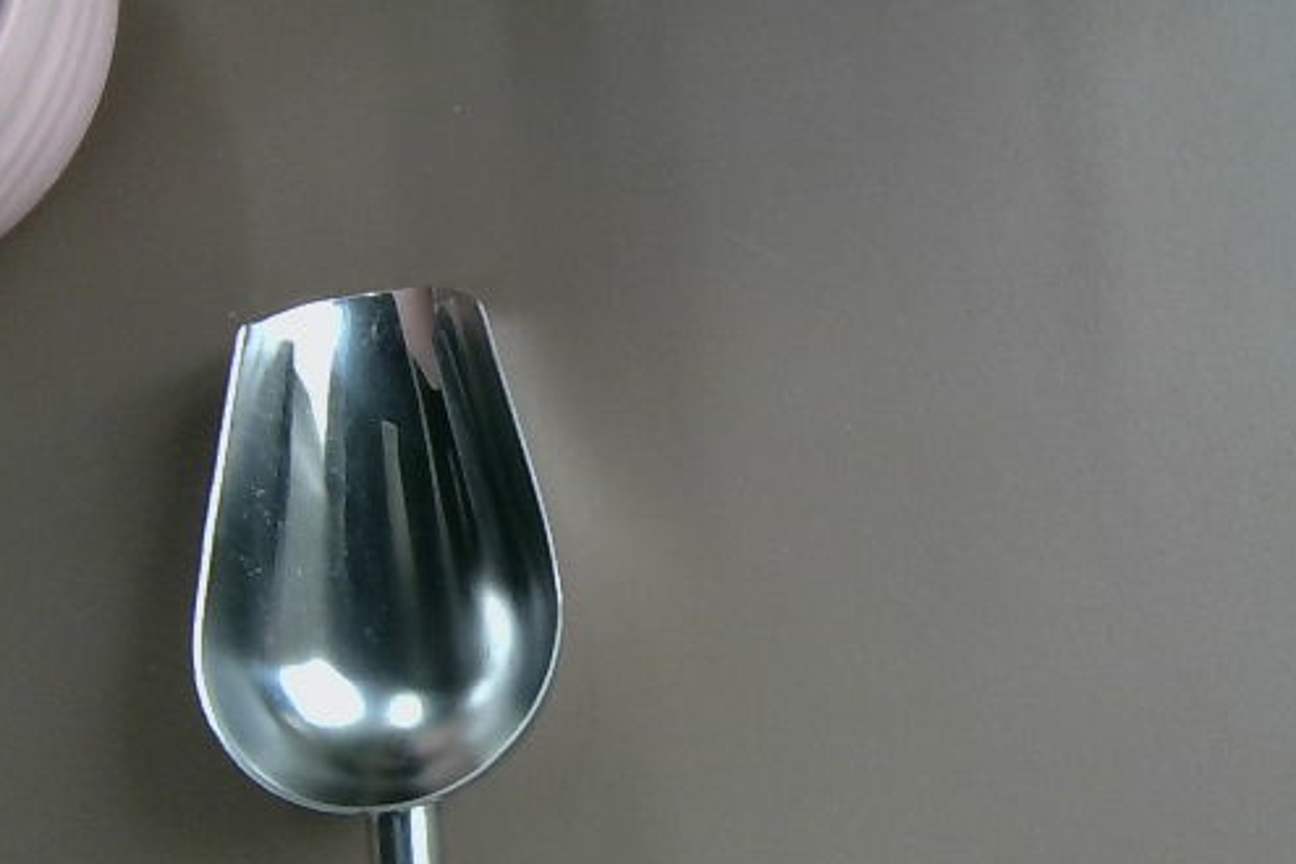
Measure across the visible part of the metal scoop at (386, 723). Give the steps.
Real span ≈ 8.2 cm
Edges: (201, 701), (518, 740)
Span in the image = √((518 - 201)² + (740 - 701)²) = 319 px
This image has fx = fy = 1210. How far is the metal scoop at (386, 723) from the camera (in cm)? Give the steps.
Depth = focal length × real span / span in the image = 1210 × 8.2 / 319 = 31.1 cm
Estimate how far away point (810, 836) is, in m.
0.35
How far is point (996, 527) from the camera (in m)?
0.34
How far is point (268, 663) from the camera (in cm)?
32.0
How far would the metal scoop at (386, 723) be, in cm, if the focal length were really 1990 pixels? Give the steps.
Depth = focal length × real span / span in the image = 1990 × 8.2 / 319 = 51.2 cm
